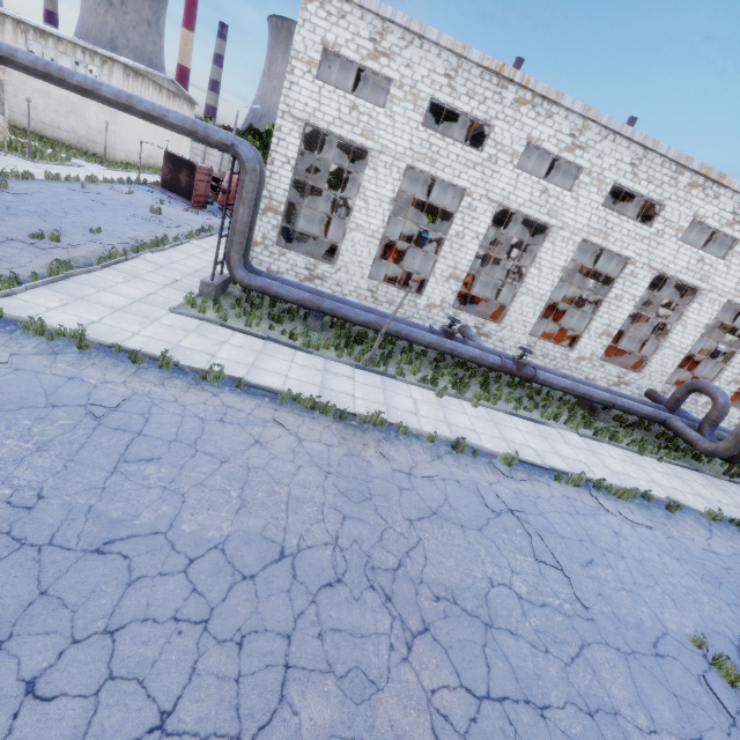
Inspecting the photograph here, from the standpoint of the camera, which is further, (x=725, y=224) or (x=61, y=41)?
(x=61, y=41)

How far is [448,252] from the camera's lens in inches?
690

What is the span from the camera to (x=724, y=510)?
12.8m

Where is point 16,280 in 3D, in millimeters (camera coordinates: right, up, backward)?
(-9107, 2310, -9539)

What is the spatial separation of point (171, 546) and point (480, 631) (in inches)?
185

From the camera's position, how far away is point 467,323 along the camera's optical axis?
19078 millimetres

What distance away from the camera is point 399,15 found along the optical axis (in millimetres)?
13602

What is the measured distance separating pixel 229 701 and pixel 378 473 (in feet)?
15.3

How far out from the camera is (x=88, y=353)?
826cm

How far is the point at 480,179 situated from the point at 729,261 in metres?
13.4

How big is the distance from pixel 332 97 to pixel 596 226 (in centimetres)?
1302

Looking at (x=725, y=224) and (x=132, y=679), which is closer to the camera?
(x=132, y=679)

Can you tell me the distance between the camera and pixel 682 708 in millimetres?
5656

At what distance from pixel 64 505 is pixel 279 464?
3257 millimetres

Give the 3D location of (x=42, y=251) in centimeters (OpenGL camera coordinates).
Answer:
(-1073, 388, -1211)

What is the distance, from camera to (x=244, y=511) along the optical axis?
19.8 feet

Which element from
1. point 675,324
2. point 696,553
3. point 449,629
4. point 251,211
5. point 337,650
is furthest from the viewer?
point 675,324

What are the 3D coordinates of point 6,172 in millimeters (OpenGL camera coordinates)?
(-17691, 9591, -18000)

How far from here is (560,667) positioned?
218 inches

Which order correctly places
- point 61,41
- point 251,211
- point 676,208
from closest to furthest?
point 251,211 < point 676,208 < point 61,41

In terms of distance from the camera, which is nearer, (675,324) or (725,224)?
(725,224)

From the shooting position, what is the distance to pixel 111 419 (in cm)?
679

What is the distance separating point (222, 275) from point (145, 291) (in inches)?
119
